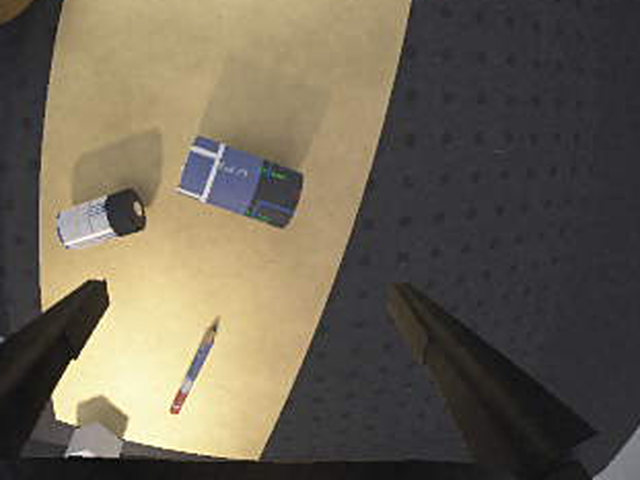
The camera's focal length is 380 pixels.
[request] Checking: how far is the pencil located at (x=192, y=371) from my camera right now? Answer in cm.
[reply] 26 cm.
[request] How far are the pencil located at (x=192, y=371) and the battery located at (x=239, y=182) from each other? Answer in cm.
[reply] 16 cm.
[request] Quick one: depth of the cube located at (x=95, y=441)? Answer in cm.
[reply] 27 cm.
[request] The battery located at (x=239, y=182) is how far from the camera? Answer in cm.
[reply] 18 cm.
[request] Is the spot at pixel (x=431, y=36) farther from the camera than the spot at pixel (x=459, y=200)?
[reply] No.
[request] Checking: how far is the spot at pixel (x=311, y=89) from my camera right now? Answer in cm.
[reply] 20 cm.
